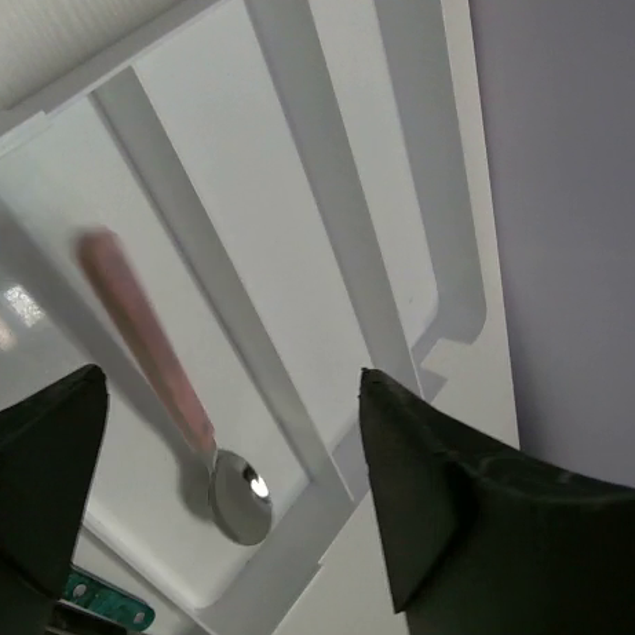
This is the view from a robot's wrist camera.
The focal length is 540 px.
Depth-wise, along the approach, the pink-handled utensil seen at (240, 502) lies in front of the fingers by 20 millimetres.
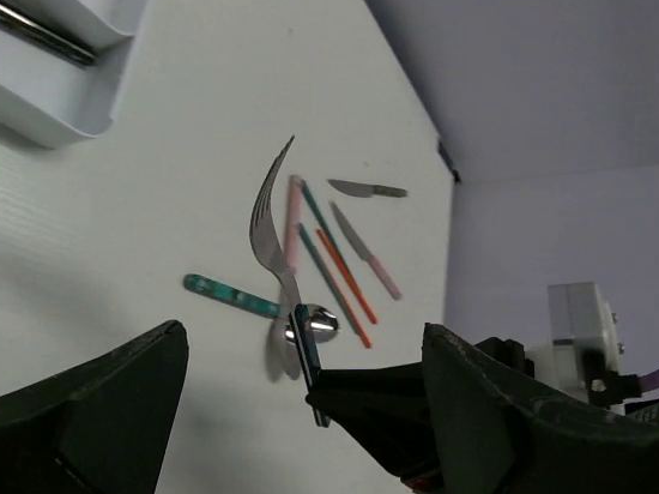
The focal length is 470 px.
Depth-wise, along the approach, the white tray seen at (60, 103) lies in front of the fingers by 181 millimetres.
